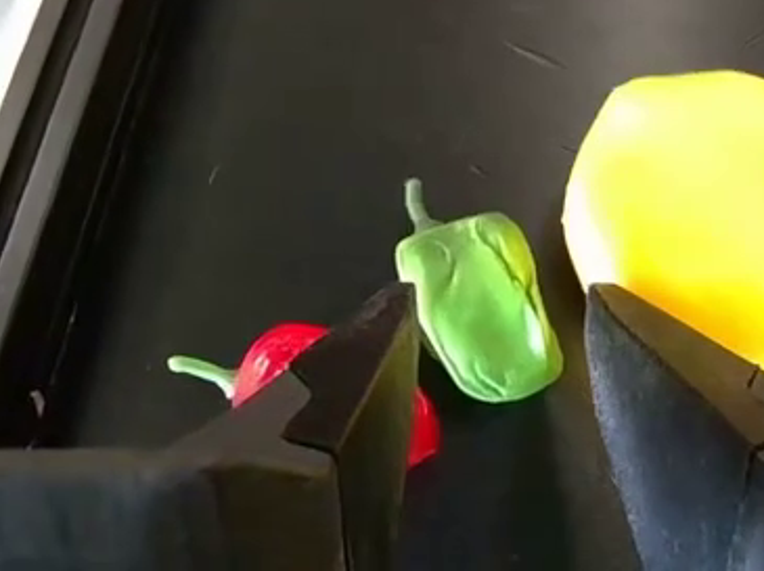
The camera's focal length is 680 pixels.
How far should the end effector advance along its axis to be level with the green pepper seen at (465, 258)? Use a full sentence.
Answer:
To be level with the green pepper seen at (465, 258), the gripper must still advance 0.6 inches.
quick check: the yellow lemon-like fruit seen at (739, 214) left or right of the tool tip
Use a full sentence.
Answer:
The yellow lemon-like fruit seen at (739, 214) lies to the gripper's right.
